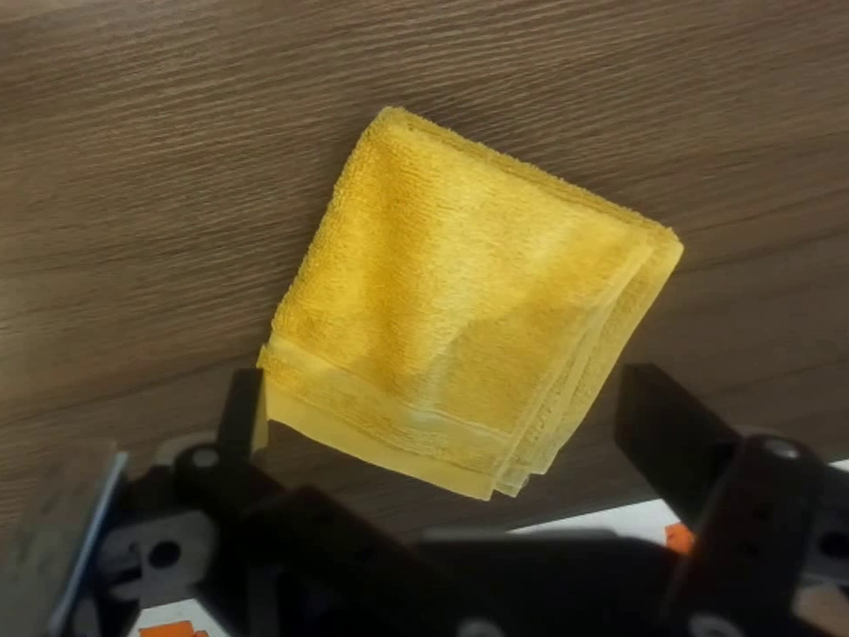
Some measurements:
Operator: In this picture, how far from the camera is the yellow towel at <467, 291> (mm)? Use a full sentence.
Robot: The z-distance from the camera to the yellow towel at <467, 291> is 338 millimetres.
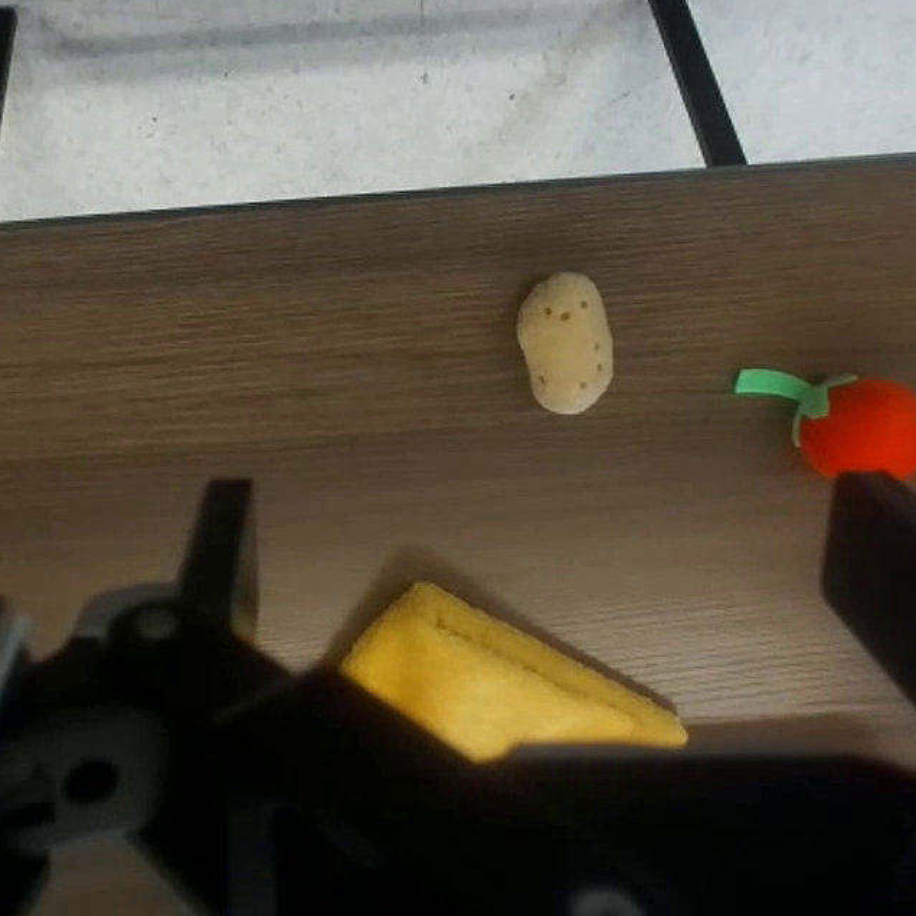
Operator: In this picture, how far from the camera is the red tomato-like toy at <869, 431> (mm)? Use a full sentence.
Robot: The z-distance from the camera to the red tomato-like toy at <869, 431> is 449 millimetres.
